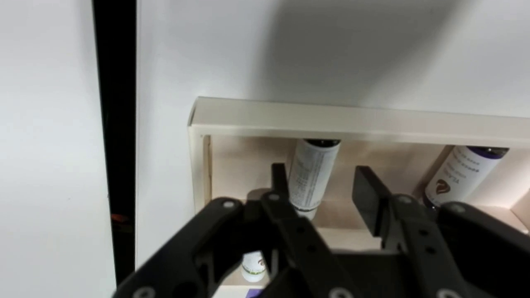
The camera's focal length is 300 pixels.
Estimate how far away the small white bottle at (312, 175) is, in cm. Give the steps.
Physical size ≈ 2.3 cm
Opposite edges: (290, 168), (327, 180)
Size in the image = √((327 − 290)² + (180 − 168)²) = 39 px
Depth = focal length × physical size / size in the image = 300 × 2.3 / 39 = 17.7 cm
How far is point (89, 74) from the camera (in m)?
0.156
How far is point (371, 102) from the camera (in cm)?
17.3
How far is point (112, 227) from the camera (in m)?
0.243
